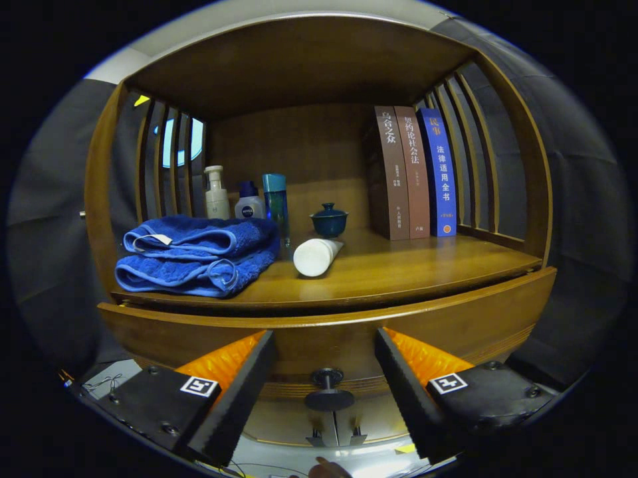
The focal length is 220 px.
Viewing this image upside down (turned, not mirrored), which side of the white pump bottle located at (216,193) is the dark lidded cup on, left or right?
left
Asked which side of the white pump bottle located at (216,193) the white tube is on, which answer would be the truth, left or right?
right
